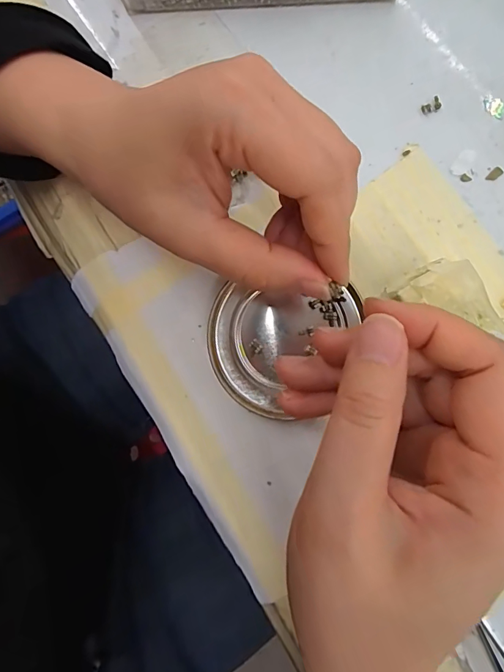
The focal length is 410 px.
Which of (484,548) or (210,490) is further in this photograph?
(210,490)

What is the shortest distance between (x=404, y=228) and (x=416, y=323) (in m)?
0.107

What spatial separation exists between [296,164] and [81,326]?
0.314m

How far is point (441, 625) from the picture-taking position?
4.84 inches

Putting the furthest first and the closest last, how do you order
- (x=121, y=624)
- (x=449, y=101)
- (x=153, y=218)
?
(x=121, y=624), (x=449, y=101), (x=153, y=218)

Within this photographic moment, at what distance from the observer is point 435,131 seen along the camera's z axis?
209 mm

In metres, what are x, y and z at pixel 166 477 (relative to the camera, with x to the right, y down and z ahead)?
(-0.073, 0.114, 0.426)

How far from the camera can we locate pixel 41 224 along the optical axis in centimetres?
23.1

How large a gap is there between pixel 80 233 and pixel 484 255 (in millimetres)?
221

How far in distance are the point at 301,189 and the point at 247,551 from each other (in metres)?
0.175

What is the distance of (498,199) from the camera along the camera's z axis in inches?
8.15

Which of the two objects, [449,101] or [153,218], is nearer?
[153,218]

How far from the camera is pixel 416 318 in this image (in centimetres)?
12.8

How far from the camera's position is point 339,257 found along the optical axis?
0.143 m

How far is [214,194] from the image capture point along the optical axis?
142 millimetres

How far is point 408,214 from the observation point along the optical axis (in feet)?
0.695

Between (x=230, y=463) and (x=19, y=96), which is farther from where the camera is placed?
(x=230, y=463)

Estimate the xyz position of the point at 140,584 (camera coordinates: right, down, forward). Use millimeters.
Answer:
(-82, 181, 395)

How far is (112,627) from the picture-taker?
0.386 meters

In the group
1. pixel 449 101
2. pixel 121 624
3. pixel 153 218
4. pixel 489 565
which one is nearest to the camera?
pixel 489 565

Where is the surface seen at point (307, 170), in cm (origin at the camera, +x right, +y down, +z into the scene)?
(1.8, -5.4, 12.0)

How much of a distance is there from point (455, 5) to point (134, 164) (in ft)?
0.799

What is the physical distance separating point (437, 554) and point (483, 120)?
8.70 inches
